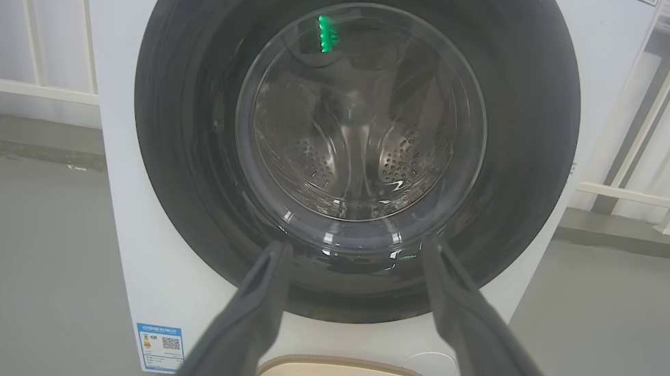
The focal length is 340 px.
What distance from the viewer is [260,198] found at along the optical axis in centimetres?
44.9

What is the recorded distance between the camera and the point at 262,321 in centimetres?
7.9

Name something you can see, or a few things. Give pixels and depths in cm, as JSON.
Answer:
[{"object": "door", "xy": [189, 86], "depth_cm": 37.1}]

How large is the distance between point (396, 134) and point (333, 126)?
0.271ft

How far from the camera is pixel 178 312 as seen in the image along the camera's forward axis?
1.688 feet

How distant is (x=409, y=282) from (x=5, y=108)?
1803 mm

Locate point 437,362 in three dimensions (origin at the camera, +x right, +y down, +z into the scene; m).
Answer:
(0.178, 0.306, 0.555)

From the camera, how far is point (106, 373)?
1.922 feet

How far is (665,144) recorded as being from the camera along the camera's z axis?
1254 mm

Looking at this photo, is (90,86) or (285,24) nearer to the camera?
(285,24)

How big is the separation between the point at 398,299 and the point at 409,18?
0.341 metres

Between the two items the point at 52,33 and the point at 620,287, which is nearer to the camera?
the point at 620,287

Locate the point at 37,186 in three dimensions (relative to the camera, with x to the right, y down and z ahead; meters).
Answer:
(-0.960, -0.003, 1.154)

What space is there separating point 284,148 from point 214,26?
0.154 meters

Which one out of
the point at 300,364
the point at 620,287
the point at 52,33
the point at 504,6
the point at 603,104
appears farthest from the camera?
the point at 52,33

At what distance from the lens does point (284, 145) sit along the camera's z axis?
0.444m

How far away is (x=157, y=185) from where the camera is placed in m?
0.404

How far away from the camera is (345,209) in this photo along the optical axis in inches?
18.94
